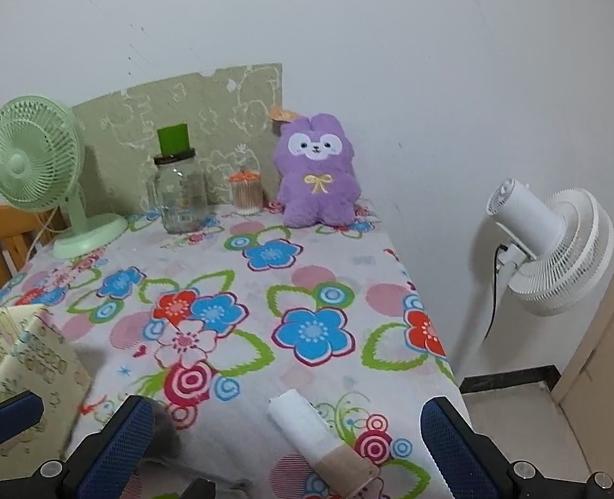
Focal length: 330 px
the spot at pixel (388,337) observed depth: 0.306 meters
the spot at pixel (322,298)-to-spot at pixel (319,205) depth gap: 0.158 meters
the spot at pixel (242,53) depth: 0.539 meters
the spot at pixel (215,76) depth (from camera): 0.556 meters
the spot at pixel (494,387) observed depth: 1.023 meters
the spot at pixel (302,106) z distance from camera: 0.593 meters
